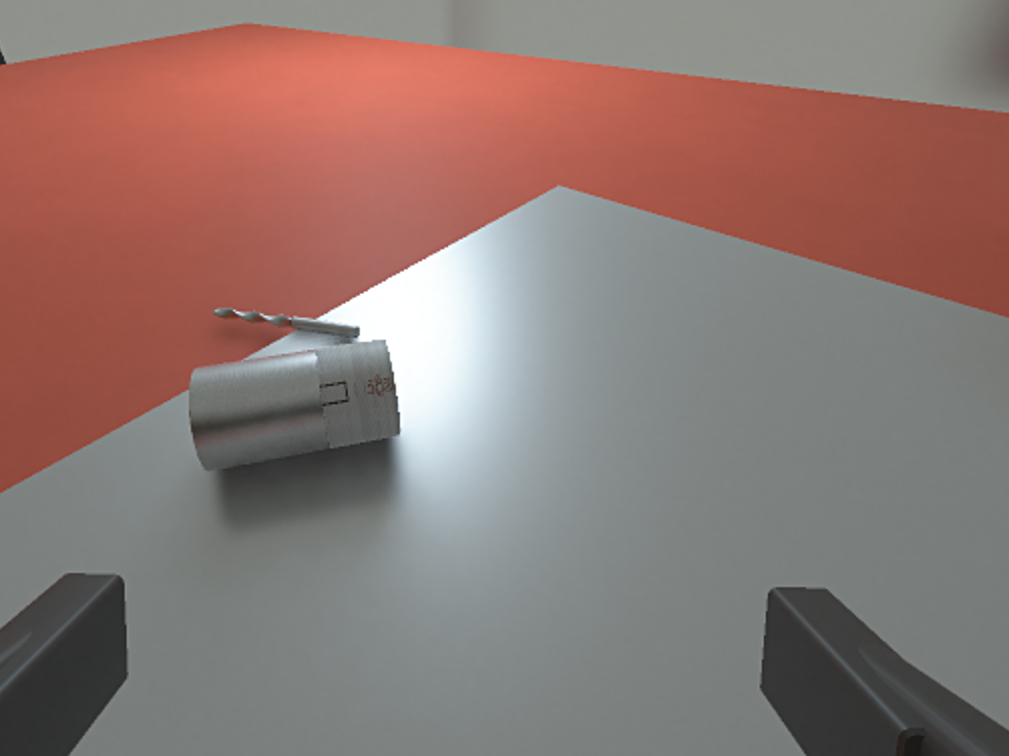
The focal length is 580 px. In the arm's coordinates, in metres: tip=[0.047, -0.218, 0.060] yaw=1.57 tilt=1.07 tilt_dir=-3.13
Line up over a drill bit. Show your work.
Drill bit: at (294, 324)
Where the gripper would land, going straight down: (448, 743)
Offset right in the picture: about -0.068 m
Offset up in the picture: about 0.150 m
Picture right, in the arm's axes = (cos(yaw), sin(yaw)) = (cos(1.57), sin(1.57)) = (0.001, 1.000)
Picture up, in the arm's axes = (-sin(yaw), cos(yaw)) = (-1.000, 0.001)
Move = offset right * picture right + offset up * picture up = -0.068 * (0.001, 1.000) + 0.150 * (-1.000, 0.001) = (-0.150, -0.068) m
New position = tip + move = (0.047, -0.218) + (-0.150, -0.068) = (-0.103, -0.286) m
Length of the move = sqrt((-0.150)^2 + (-0.068)^2) = 0.165 m
Lined up to begin with (within 0.02 m)? 0.165 >= 0.02, so no
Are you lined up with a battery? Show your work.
Battery: at (292, 405)
Where the gripper would land, going straight down: (448, 743)
Offset right in the picture: about -0.047 m
Offset up in the picture: about 0.076 m
Picture right, in the arm's axes = (cos(yaw), sin(yaw)) = (cos(1.57), sin(1.57)) = (0.001, 1.000)
Picture up, in the arm's axes = (-sin(yaw), cos(yaw)) = (-1.000, 0.001)
Move = offset right * picture right + offset up * picture up = -0.047 * (0.001, 1.000) + 0.076 * (-1.000, 0.001) = (-0.076, -0.047) m
New position = tip + move = (0.047, -0.218) + (-0.076, -0.047) = (-0.029, -0.265) m
Length of the move = sqrt((-0.076)^2 + (-0.047)^2) = 0.089 m
Lined up (within 0.02 m)? 0.089 >= 0.02, so no
